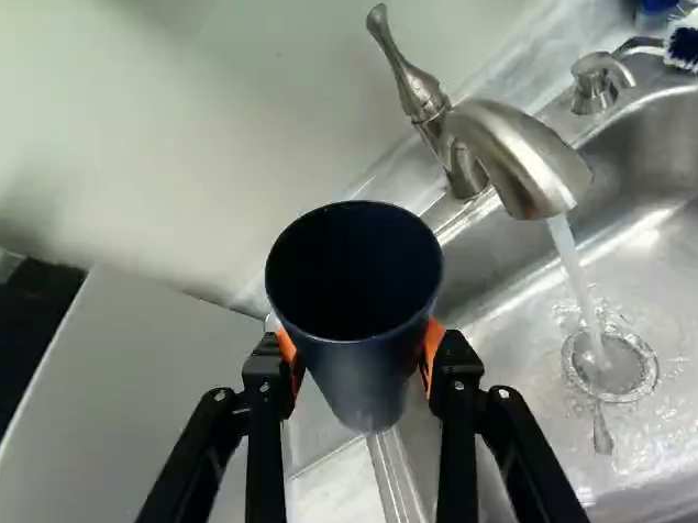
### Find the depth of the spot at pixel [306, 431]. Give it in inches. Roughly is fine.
It's about 16 in away.

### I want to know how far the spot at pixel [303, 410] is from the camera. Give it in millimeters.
Depth: 432 mm.

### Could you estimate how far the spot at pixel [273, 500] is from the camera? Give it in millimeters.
The spot at pixel [273, 500] sits about 79 mm away.

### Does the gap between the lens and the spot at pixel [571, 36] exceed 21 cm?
yes

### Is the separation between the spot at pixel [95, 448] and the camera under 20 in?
yes

